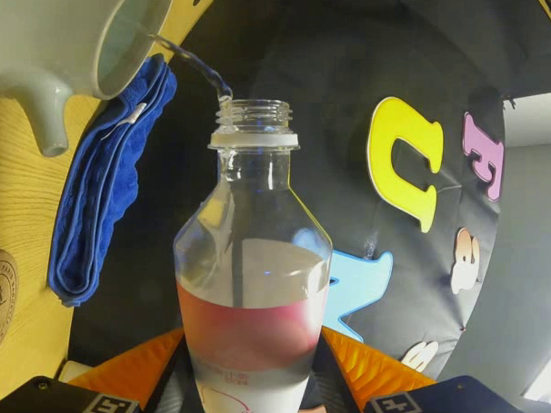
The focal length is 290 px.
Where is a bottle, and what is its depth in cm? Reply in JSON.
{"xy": [251, 248], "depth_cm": 9.0}
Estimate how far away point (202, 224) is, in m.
0.10
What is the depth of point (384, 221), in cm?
63.1
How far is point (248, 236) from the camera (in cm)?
9.2
